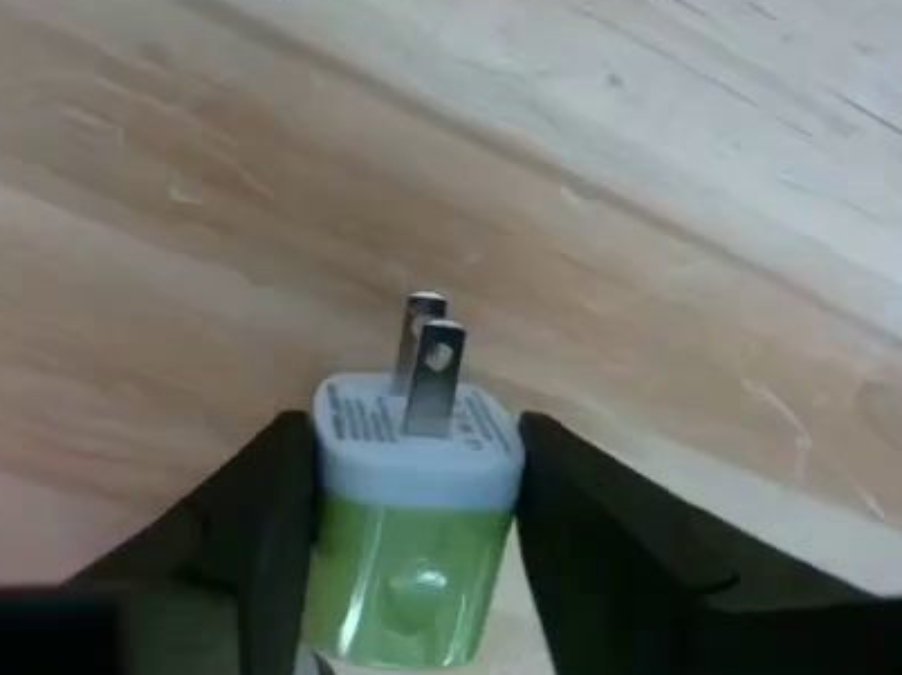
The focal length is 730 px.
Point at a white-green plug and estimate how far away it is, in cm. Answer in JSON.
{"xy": [409, 516], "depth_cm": 9.3}
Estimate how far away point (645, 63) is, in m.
0.112
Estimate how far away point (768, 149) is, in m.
0.121
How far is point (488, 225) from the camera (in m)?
0.116
